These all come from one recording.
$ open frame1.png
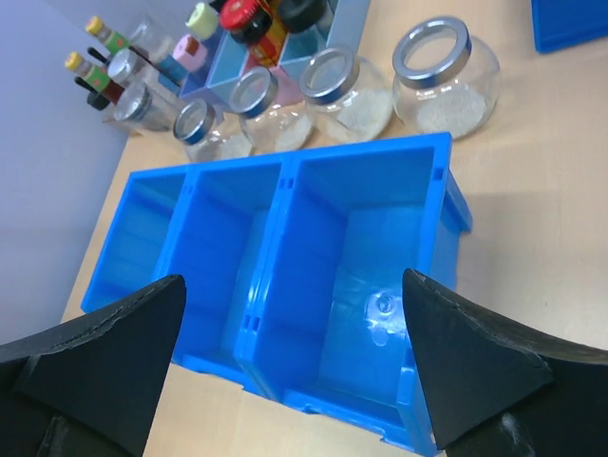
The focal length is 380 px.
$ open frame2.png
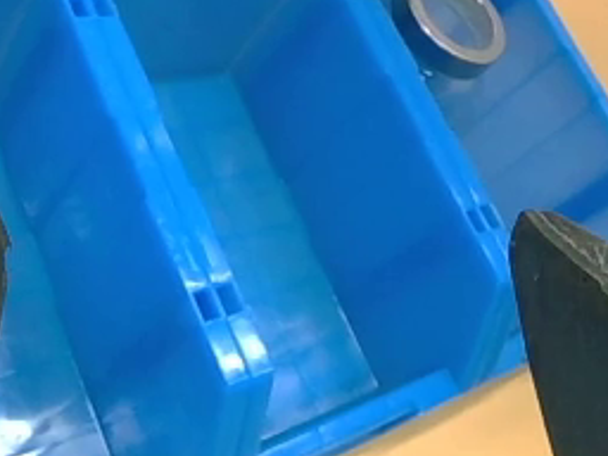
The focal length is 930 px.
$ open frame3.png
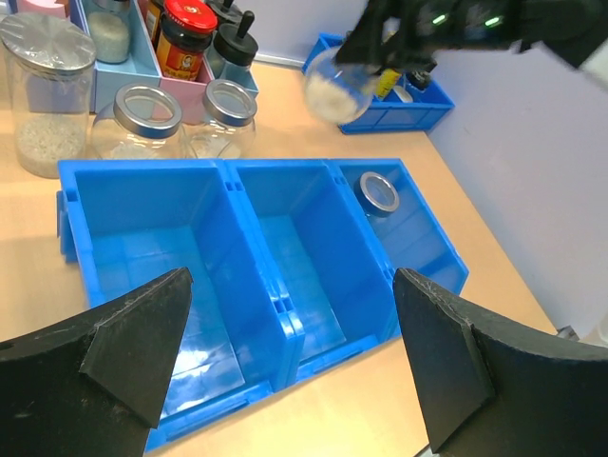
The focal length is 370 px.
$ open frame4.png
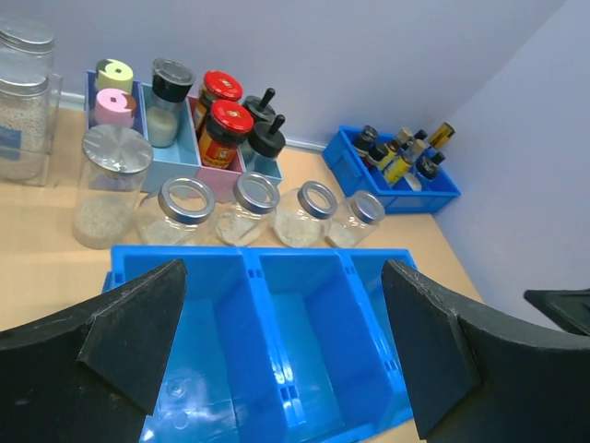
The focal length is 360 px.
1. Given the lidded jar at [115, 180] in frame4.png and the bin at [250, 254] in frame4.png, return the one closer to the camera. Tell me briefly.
That's the lidded jar.
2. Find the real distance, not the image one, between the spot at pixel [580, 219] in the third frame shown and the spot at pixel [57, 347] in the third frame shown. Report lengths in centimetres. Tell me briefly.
Roughly 88.5 centimetres.
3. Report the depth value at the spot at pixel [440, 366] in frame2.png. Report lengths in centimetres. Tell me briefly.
That's 46.6 centimetres.
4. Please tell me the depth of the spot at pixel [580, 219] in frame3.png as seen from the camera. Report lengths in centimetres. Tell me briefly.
72.8 centimetres, roughly.
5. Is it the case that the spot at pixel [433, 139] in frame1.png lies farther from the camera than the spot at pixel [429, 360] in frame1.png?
Yes.
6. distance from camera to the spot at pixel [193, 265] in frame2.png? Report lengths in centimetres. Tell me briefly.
34.6 centimetres, roughly.
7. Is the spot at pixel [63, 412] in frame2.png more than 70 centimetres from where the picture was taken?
No.
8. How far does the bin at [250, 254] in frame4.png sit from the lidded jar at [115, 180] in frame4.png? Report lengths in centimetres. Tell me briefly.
Roughly 16.5 centimetres in a straight line.
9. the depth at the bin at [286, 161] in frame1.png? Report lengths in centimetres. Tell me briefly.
Approximately 37.3 centimetres.
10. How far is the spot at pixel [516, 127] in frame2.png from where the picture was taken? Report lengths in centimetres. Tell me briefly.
That's 57.9 centimetres.
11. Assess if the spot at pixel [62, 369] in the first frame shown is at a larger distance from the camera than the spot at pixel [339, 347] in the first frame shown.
No.
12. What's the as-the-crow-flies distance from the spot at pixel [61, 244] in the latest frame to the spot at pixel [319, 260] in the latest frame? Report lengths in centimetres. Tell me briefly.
Close to 32.7 centimetres.
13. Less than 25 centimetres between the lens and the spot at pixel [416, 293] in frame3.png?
Yes.
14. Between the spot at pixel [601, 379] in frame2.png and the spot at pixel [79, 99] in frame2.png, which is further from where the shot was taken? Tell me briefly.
The spot at pixel [79, 99] in frame2.png lies farther out.
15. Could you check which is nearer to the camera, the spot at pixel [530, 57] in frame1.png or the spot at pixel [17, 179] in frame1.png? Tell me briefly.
The spot at pixel [530, 57] in frame1.png, I think.
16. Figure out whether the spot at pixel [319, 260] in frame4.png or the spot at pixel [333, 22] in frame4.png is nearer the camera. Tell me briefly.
The spot at pixel [319, 260] in frame4.png sits closer.
